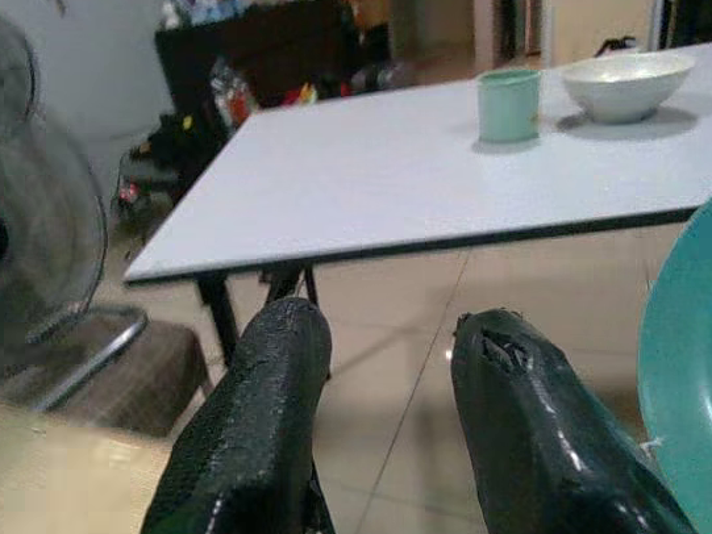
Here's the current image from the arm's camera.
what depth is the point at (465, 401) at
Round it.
Maybe 9 centimetres.

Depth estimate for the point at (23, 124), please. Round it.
Depth: 82 centimetres.

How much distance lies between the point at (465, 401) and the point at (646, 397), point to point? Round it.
19 centimetres or so.

